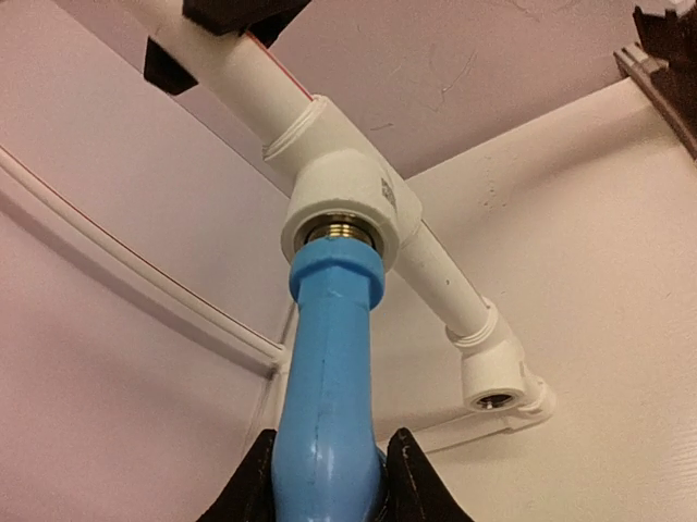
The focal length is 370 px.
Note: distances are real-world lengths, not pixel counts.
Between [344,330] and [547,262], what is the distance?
15.30 inches

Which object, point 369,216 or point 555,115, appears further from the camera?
point 555,115

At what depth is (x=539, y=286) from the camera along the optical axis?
379mm

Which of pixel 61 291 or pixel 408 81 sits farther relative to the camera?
pixel 408 81

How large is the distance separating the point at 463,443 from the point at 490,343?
0.672ft

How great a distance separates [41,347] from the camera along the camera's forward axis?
16.34 inches

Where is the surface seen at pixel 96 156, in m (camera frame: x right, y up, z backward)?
(-0.438, 0.178, -0.556)

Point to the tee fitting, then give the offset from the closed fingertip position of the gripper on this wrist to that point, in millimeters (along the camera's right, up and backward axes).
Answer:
(349, 207), offset (3, 66, -15)

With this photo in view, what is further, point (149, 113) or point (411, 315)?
point (149, 113)

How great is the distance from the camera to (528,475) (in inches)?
10.51

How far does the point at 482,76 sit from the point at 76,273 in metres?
0.736

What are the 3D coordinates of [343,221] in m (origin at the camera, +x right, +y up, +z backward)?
(0.001, 0.010, -0.109)

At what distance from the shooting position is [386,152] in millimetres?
715

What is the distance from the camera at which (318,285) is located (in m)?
0.096

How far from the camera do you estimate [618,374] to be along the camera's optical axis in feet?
0.853

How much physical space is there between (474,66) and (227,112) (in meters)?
0.498

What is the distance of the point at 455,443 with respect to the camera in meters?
0.336

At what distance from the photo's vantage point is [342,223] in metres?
0.109
